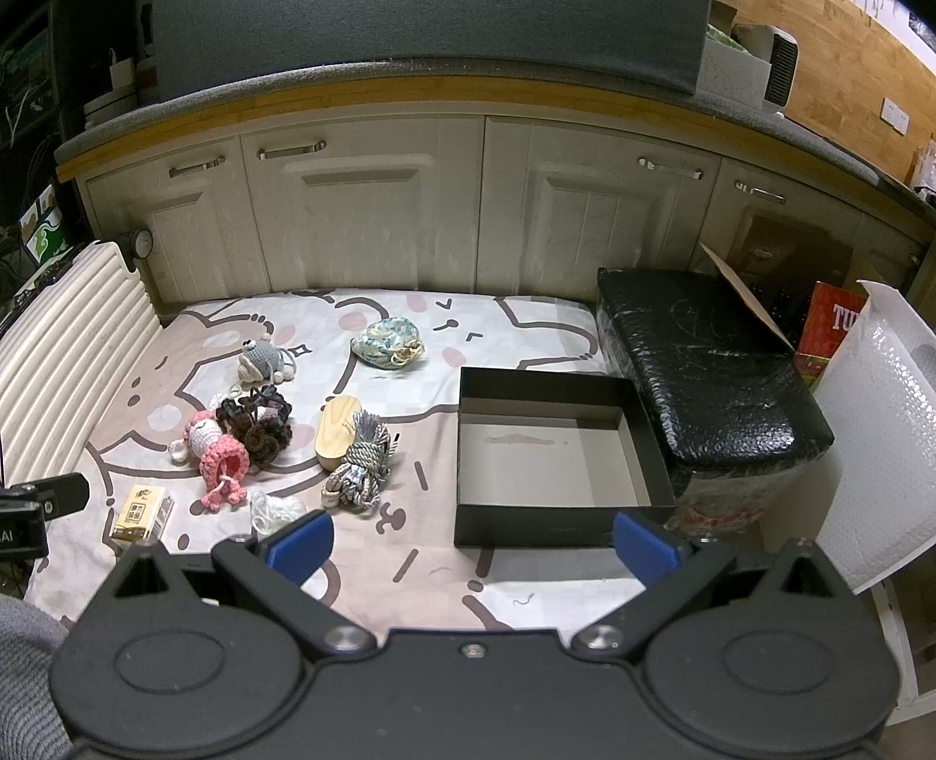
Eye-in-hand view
[request] For my lab report, what is the width of the black box at x=557, y=452?
[reply] 8.5in
[request] I'd like the distance from the camera to the black box at x=557, y=452.
[reply] 19.0in
